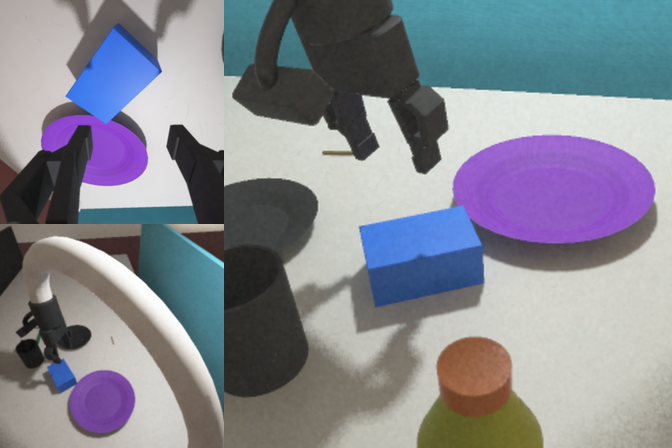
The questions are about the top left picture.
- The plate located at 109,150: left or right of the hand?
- Left
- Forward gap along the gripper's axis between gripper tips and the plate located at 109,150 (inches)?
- 4.8 inches
